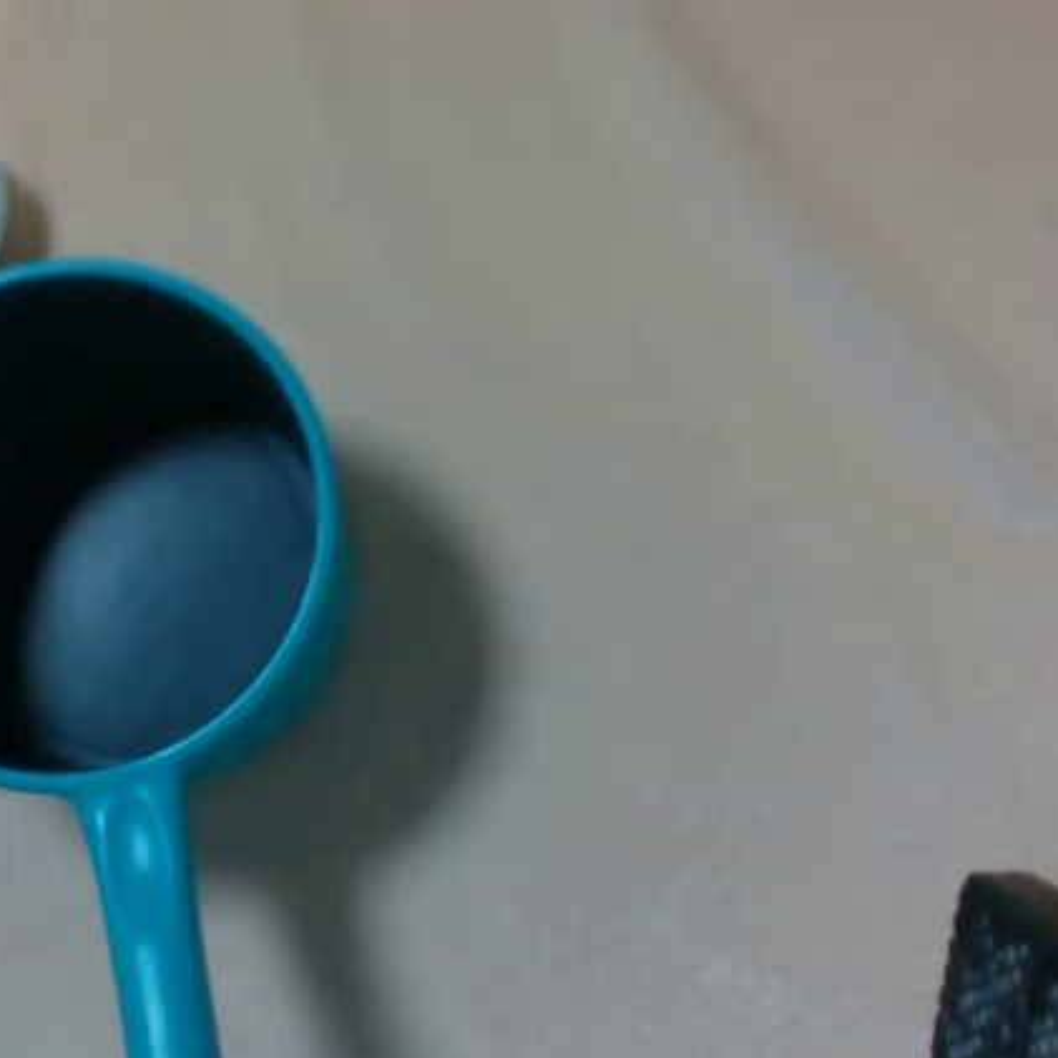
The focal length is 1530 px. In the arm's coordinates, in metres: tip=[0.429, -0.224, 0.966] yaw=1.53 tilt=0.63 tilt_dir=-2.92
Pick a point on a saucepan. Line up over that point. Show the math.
Saucepan: pixel (69, 513)
Spot straight below the gripper: (483, 949)
Offset right in the picture ≈ -0.096 m
Offset up in the picture ≈ 0.102 m
Picture right, in the arm's axes = (cos(yaw), sin(yaw)) = (cos(1.53), sin(1.53)) = (0.041, 0.999)
Picture up, in the arm's axes = (-sin(yaw), cos(yaw)) = (-0.999, 0.041)
Move = offset right × picture right + offset up × picture up = -0.096 × (0.041, 0.999) + 0.102 × (-0.999, 0.041) = (-0.106, -0.092) m
Goal = tip + move = (0.429, -0.224) + (-0.106, -0.092) = (0.323, -0.316) m
Length of the move = √((-0.106)² + (-0.092)²) = 0.140 m
Lined up to begin with (within 0.02 m)? 0.140 ≥ 0.02, so no
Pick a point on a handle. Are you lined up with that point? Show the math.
Handle: pixel (162, 1003)
Spot straight below the gripper: (483, 949)
Offset right in the picture ≈ -0.053 m
Offset up in the picture ≈ -0.008 m
Picture right, in the arm's axes = (cos(yaw), sin(yaw)) = (cos(1.53), sin(1.53)) = (0.041, 0.999)
Picture up, in the arm's axes = (-sin(yaw), cos(yaw)) = (-0.999, 0.041)
Move = offset right × picture right + offset up × picture up = -0.053 × (0.041, 0.999) + (-0.008) × (-0.999, 0.041) = (0.006, -0.053) m
Goal = tip + move = (0.429, -0.224) + (0.006, -0.053) = (0.435, -0.277) m
Length of the move = √(0.006² + (-0.053)²) = 0.053 m
Lined up (within 0.02 m)? 0.053 ≥ 0.02, so no
